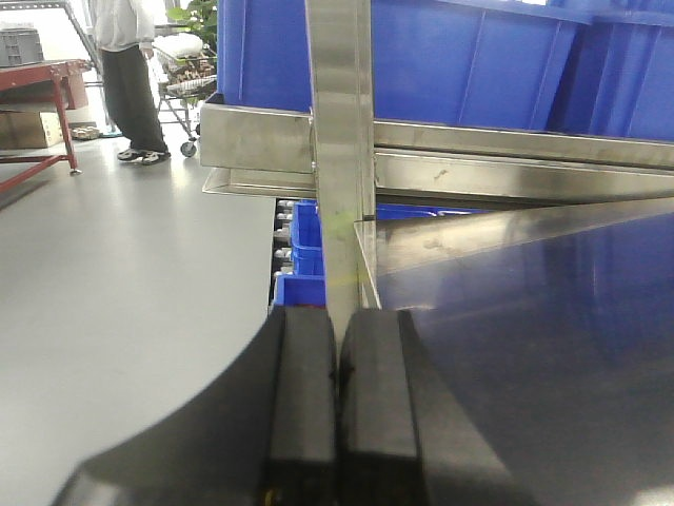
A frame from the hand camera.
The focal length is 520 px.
Along the camera's viewing axis, the point at <180, 268> is 2040 millimeters out.
The 3D distance between the steel post @ <340, 148> and the point at <213, 415> comes to 478 millimeters.
The camera sees the point at <458, 203> at a depth of 603 millimeters.
